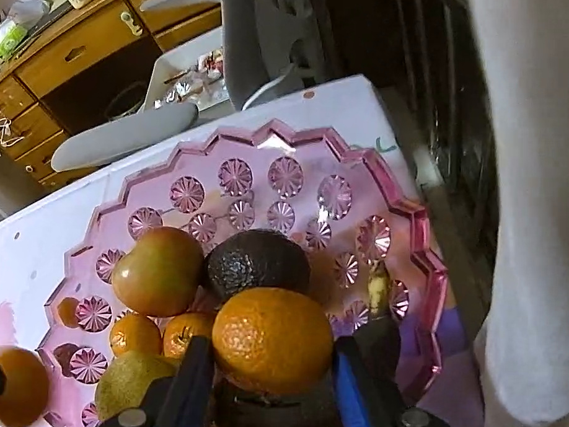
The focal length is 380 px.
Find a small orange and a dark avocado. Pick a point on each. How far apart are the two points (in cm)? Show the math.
Small orange: at (271, 336), depth ≈ 10.8 cm
Dark avocado: at (258, 258), depth ≈ 23.1 cm
Difference in the image plane ≈ 2.1 cm
Depth difference = 23.1 - 10.8 = 12.3 cm
Straight-line distance = sqrt(difference in the image plane^2 + depth difference^2) = sqrt(2.1^2 + 12.3^2) = 12.5 cm
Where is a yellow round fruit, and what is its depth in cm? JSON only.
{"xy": [23, 400], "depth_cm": 14.1}
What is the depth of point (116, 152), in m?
0.443
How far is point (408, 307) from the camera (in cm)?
18.1
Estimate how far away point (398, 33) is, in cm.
64.1
